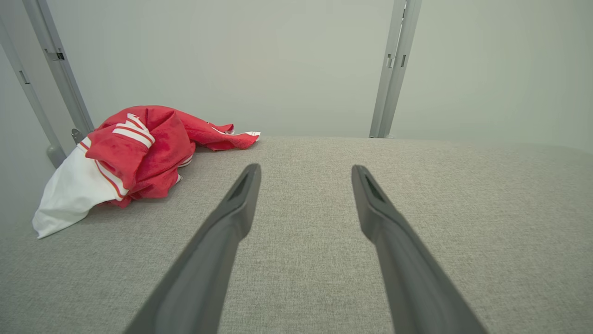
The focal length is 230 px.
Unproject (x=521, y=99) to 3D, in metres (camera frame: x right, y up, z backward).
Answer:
(0.745, 0.201, -0.713)

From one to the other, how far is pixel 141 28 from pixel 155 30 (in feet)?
0.128

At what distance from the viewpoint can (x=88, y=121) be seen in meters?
0.752

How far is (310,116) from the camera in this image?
0.752 meters

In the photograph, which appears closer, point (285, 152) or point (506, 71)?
point (285, 152)

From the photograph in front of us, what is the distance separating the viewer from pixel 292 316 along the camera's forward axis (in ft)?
0.579

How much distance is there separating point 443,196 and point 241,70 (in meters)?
0.617

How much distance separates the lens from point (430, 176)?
33.5 centimetres

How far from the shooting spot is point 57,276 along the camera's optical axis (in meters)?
0.196

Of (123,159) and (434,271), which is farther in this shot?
(123,159)

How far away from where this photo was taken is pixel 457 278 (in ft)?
0.662

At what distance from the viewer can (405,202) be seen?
0.930 ft

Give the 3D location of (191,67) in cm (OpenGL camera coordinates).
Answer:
(-31.7, 28.1, -67.3)

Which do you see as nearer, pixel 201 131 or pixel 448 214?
pixel 448 214

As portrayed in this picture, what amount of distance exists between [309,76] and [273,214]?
0.535 metres

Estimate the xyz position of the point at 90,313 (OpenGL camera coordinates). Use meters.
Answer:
(-0.167, -0.125, -0.172)

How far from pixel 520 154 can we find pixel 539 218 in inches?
9.06

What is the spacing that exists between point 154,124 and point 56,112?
697mm

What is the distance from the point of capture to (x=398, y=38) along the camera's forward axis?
63.9 centimetres

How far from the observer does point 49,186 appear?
0.269 m

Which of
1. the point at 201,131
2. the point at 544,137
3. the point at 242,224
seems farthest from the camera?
the point at 544,137

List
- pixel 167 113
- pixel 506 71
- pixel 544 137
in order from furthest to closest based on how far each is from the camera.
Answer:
pixel 544 137
pixel 506 71
pixel 167 113

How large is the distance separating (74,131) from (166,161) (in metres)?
0.758
